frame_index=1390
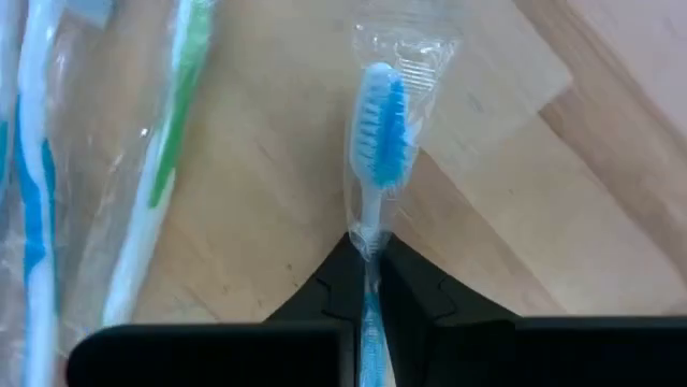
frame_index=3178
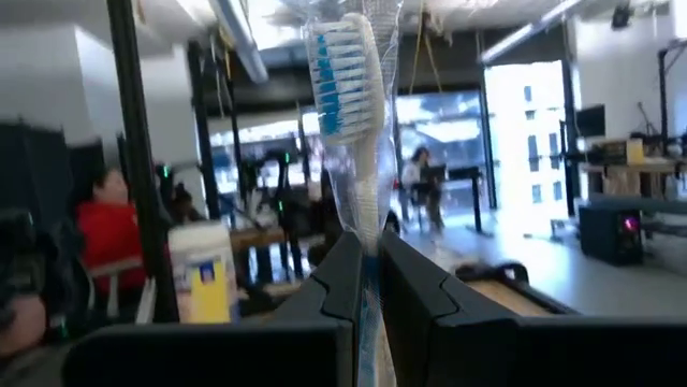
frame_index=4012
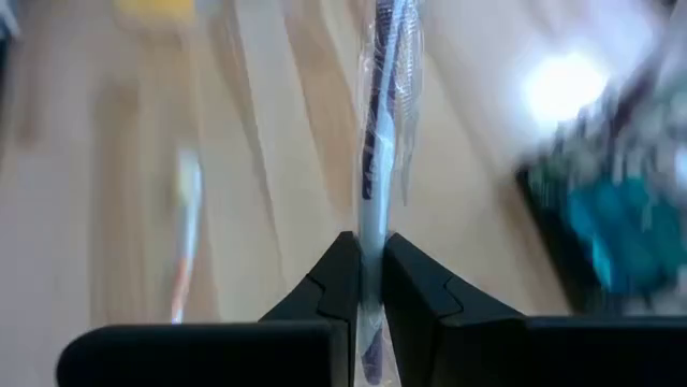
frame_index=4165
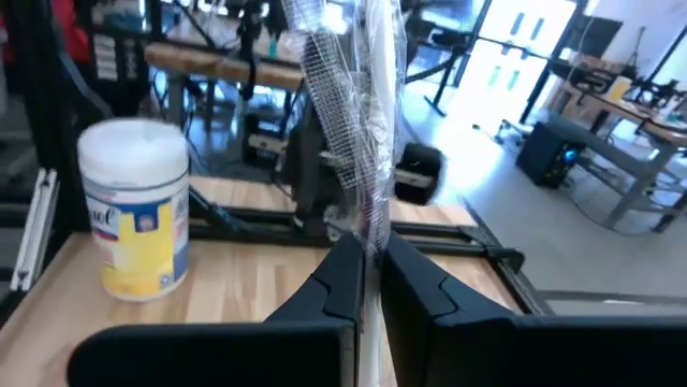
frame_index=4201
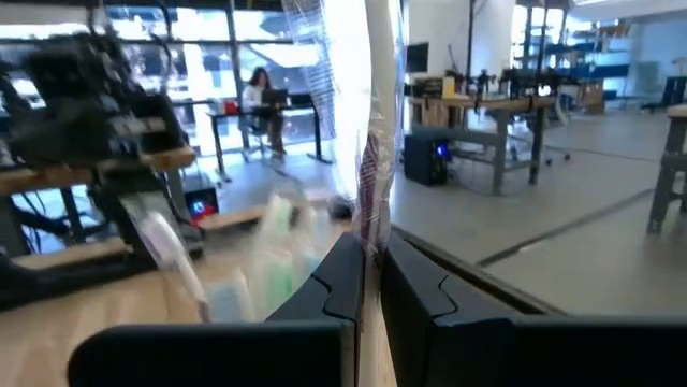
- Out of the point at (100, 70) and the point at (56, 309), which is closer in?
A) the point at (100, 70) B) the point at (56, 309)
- A
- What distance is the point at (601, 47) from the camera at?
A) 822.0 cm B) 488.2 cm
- B
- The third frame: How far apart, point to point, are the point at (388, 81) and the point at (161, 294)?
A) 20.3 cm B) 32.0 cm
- A
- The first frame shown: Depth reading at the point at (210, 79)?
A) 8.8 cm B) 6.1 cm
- A
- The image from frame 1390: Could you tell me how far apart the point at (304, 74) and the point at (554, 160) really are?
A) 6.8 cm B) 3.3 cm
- A
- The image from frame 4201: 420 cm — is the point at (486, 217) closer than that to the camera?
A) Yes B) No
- A
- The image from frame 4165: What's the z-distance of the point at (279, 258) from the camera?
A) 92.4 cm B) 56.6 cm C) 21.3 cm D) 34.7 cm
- B
